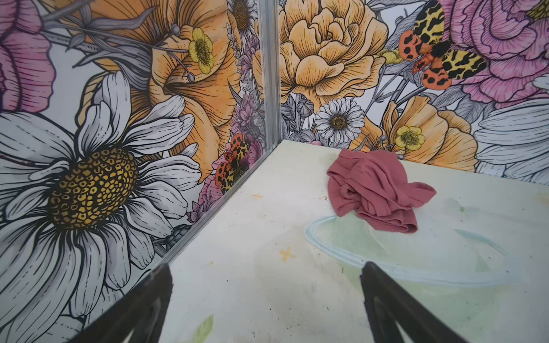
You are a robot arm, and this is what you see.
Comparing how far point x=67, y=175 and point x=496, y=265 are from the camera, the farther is point x=496, y=265.
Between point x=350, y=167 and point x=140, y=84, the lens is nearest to point x=140, y=84.
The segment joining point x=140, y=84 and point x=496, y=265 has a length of 0.528 meters.
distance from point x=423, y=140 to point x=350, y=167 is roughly 0.236 meters
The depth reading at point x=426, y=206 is 0.346 meters.
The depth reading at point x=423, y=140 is 0.456 meters.
